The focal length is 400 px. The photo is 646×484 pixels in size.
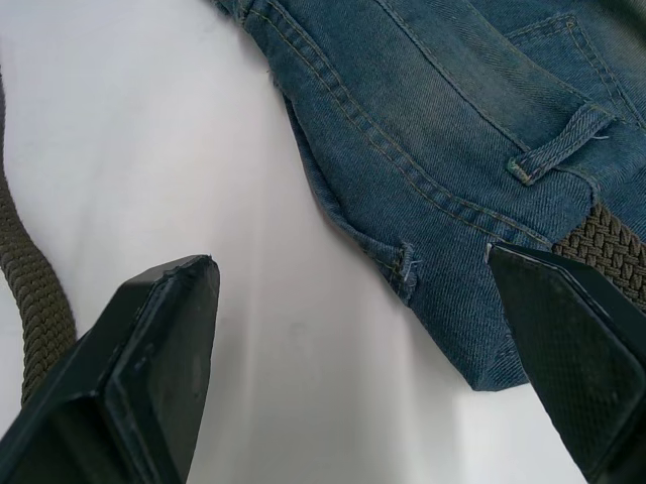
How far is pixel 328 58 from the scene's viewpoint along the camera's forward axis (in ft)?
0.674

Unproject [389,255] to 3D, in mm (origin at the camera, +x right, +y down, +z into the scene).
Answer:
(27, 7, 157)

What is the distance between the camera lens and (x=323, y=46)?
0.681ft

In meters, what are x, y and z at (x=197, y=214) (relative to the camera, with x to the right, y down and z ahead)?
(-0.061, -0.012, 0.195)

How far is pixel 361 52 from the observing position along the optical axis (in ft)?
0.674

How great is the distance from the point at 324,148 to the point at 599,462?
0.155 m

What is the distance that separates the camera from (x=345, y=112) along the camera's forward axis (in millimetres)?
195

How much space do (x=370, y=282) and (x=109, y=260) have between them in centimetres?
12.3

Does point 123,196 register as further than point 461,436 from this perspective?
Yes

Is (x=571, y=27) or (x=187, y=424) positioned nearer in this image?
(x=187, y=424)

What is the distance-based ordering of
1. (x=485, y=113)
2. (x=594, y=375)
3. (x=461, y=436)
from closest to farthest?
(x=594, y=375), (x=461, y=436), (x=485, y=113)

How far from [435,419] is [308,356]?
5.4 centimetres

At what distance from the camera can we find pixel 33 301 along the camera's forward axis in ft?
0.527

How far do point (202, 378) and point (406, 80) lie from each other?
0.173m

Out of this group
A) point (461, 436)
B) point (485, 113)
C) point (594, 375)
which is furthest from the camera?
point (485, 113)

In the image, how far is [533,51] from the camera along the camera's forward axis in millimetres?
202

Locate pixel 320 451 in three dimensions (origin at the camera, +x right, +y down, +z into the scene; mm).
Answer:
(0, 80, 147)

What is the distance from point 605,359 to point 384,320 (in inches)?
4.17

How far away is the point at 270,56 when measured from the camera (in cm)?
21.9

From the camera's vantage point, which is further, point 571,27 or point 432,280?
point 571,27

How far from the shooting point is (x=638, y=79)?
7.37 inches

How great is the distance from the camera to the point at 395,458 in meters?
0.145

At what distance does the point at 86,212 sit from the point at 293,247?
10.9cm
